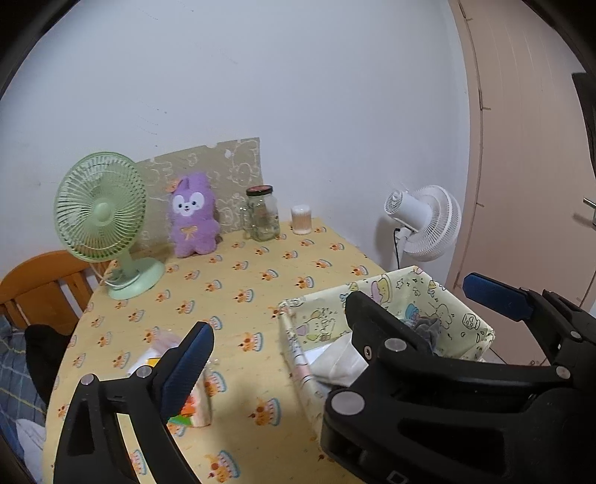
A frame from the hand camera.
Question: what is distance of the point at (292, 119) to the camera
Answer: 60.5cm.

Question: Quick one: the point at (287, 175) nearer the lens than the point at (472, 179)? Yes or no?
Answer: Yes.

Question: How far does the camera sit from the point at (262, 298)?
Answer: 41.1cm.

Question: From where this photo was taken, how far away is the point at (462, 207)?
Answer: 101.7cm.

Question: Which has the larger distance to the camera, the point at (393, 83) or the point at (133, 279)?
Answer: The point at (393, 83).

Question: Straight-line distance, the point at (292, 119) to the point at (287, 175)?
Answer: 18.2cm.

